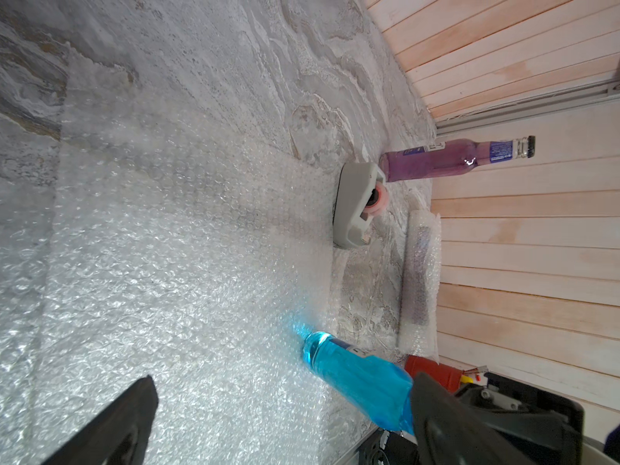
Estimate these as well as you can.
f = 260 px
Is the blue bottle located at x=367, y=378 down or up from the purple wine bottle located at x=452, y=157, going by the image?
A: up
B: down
B
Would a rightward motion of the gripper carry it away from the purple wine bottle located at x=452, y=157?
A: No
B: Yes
A
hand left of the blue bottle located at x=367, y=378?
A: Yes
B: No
A
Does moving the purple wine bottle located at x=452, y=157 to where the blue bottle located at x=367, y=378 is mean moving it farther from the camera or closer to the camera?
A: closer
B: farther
A
